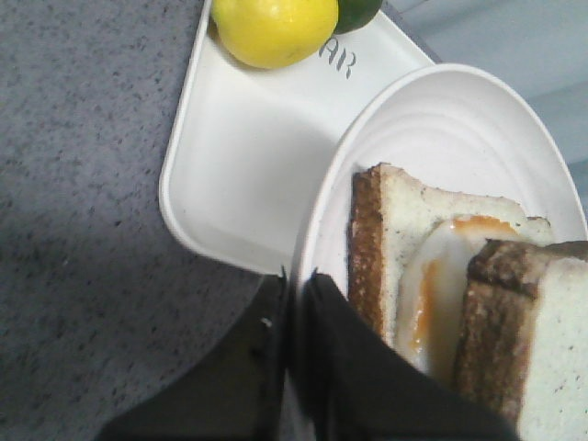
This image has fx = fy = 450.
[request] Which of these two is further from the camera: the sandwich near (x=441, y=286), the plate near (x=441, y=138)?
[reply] That's the plate.
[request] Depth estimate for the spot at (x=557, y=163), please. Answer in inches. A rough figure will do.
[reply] Estimated at 9in.
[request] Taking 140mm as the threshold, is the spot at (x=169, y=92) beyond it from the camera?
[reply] yes
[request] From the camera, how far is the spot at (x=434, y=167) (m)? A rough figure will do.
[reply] The depth is 0.20m.
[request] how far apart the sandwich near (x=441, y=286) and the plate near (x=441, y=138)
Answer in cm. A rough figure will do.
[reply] roughly 7cm
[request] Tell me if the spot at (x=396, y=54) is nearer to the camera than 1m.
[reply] yes
